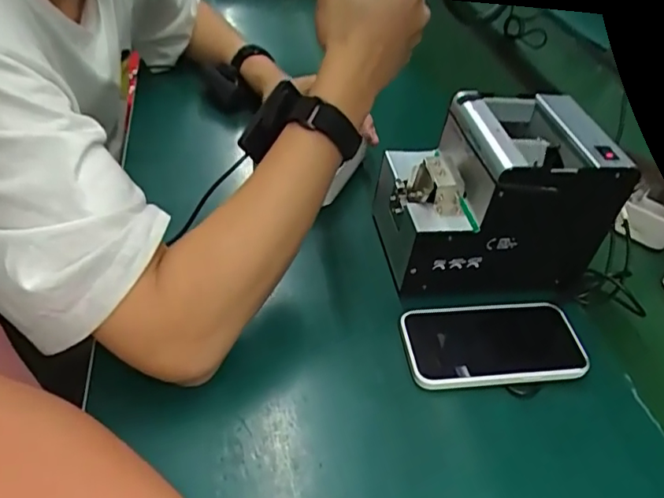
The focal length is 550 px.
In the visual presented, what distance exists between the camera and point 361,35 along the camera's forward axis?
0.41m

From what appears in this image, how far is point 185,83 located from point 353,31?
0.43m

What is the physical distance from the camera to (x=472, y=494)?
393mm

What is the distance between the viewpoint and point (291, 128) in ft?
1.38

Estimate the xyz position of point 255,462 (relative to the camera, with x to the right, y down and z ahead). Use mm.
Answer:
(-53, 148, 384)

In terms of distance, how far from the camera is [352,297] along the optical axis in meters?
0.57

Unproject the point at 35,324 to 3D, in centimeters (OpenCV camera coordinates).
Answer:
(-20.5, 5.2, 38.2)

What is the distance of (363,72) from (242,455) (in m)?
0.30

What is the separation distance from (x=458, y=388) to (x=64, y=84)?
367 millimetres

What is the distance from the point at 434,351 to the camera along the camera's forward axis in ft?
1.86

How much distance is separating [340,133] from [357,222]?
20.7 cm

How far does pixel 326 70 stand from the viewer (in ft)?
1.38

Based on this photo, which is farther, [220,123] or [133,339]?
[220,123]

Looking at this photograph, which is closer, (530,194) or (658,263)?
(530,194)

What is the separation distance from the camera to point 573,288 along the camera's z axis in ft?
1.76

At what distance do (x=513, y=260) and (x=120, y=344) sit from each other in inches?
13.25

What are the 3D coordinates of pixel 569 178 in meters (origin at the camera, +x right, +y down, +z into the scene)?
(0.191, -0.056, 0.443)

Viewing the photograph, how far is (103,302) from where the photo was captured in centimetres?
36.0

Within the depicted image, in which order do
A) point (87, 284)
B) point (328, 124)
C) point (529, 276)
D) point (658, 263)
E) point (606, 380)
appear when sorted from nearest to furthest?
point (87, 284), point (328, 124), point (606, 380), point (529, 276), point (658, 263)

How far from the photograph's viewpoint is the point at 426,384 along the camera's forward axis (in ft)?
1.45

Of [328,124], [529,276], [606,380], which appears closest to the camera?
[328,124]

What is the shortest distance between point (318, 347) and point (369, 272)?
0.11 m
